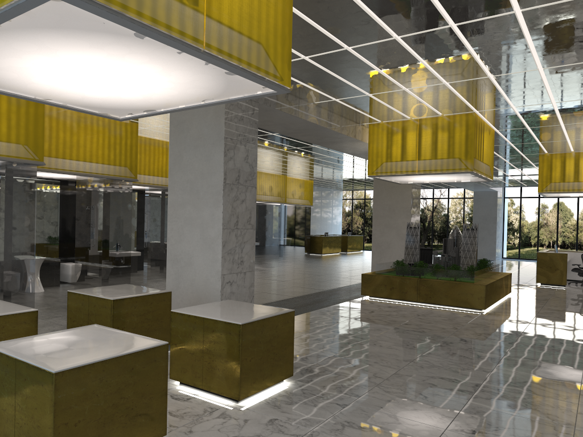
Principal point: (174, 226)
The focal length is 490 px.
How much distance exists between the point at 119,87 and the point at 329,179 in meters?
33.6

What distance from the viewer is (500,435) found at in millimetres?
5927

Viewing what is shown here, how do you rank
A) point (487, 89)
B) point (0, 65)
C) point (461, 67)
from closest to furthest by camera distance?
point (0, 65) → point (461, 67) → point (487, 89)

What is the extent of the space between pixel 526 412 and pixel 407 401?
1517mm

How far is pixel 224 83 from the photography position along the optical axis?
5.69 metres

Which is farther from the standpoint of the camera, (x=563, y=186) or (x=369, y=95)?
(x=563, y=186)

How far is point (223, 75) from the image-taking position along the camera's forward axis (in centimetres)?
540

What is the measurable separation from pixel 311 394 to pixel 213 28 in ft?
17.4

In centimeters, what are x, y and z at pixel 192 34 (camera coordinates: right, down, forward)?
(18, -178, 451)

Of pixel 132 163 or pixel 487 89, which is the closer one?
pixel 487 89

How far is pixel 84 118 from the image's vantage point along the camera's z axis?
15397mm

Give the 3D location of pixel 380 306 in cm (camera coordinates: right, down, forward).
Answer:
(641, 250, 1510)

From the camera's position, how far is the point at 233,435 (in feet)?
18.9

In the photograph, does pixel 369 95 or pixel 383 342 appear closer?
pixel 383 342

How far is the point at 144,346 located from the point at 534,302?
55.7 ft

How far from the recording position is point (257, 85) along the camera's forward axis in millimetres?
5729

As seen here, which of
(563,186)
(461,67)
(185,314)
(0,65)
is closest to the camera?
(0,65)

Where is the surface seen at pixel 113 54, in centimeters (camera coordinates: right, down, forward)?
(-58, -169, 478)

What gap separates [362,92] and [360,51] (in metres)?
3.16

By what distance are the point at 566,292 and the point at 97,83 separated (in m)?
22.2

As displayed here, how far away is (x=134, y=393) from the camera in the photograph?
5095 millimetres

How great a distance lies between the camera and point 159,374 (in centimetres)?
537

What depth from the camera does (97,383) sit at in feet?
15.5
